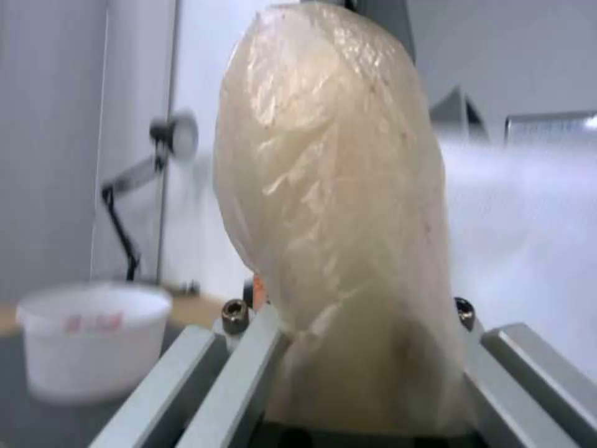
hey which is further back, the spot at 196,73 or the spot at 191,305
Tell me briefly.
=> The spot at 196,73 is further.
Which of these is closer to the viewer: the spot at 201,137 or the spot at 128,353? Tell me briefly.
=> Closer: the spot at 128,353
What depth does the camera see the spot at 4,108 at? Tell me briefly.
=> Looks like 0.961 m.
